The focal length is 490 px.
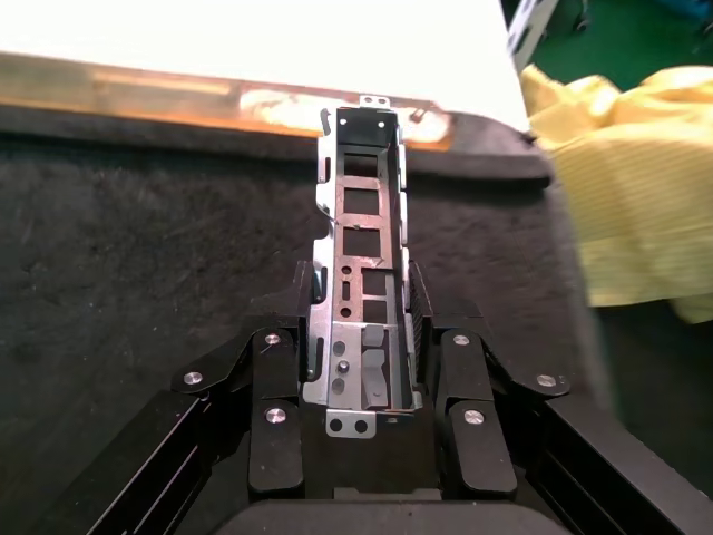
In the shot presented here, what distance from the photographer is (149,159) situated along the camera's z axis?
0.919 ft

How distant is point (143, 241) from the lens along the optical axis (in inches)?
9.94

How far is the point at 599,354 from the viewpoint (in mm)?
269

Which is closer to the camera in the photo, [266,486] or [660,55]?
[266,486]

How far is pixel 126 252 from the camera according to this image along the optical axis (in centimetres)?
24.8

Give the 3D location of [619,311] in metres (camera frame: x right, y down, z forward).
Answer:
(0.206, 0.035, 0.389)

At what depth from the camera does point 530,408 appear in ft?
0.339

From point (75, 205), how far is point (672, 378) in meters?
0.418

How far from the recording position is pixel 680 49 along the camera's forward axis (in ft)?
6.621

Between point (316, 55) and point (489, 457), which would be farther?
point (316, 55)

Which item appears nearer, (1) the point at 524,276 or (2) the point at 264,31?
(1) the point at 524,276

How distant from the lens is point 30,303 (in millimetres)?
225

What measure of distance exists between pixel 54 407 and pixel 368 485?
14.1cm

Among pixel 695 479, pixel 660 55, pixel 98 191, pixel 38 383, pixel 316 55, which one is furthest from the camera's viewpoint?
pixel 660 55

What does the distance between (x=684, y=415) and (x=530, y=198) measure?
0.196m

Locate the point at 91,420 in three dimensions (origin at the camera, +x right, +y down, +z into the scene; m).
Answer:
(-0.115, 0.067, 0.205)

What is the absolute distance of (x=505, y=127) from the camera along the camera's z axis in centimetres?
36.3

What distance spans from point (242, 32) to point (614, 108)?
0.353 meters

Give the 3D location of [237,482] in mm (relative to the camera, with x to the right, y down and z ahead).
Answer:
(-50, 89, 199)

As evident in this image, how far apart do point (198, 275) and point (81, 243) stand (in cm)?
6.4

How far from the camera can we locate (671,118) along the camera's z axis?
41.7cm

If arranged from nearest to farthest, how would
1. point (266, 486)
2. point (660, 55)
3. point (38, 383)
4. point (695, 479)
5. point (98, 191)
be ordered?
point (266, 486), point (38, 383), point (98, 191), point (695, 479), point (660, 55)
